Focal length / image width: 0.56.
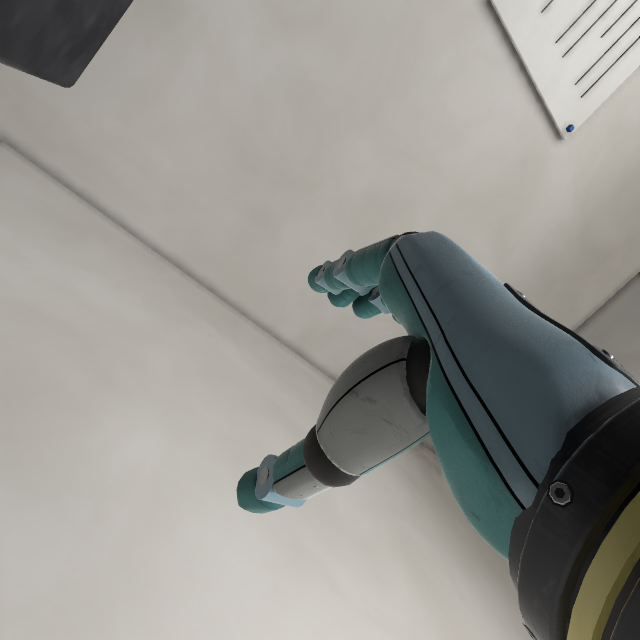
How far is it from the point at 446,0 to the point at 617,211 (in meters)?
1.140

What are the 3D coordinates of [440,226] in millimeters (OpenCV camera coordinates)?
(471, -366, 1446)

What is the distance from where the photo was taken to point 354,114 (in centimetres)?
121.2

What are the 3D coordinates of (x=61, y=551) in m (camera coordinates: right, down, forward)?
(-0.263, 0.236, 0.377)

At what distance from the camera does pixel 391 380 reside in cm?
9.7

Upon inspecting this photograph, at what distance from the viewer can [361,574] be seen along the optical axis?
0.710 m

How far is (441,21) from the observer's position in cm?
115.9

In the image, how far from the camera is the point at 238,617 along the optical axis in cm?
46.1

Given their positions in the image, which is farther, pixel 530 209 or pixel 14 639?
pixel 530 209

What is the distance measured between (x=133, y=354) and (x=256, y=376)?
1.313ft

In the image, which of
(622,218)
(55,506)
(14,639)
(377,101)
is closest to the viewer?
(14,639)

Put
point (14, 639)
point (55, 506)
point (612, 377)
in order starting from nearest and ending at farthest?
1. point (612, 377)
2. point (14, 639)
3. point (55, 506)

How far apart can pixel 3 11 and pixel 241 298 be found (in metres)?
1.197

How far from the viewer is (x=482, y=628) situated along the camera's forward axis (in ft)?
2.929

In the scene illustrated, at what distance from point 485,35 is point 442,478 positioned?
173.2 centimetres

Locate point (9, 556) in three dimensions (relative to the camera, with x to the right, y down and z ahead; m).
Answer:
(-0.288, 0.220, 0.343)

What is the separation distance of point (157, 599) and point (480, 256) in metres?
1.529

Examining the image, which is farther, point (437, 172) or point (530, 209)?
point (530, 209)

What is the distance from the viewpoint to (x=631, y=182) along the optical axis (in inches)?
61.57

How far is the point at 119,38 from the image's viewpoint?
1.001m

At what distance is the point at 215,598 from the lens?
0.458 metres

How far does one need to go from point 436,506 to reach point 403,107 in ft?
4.583
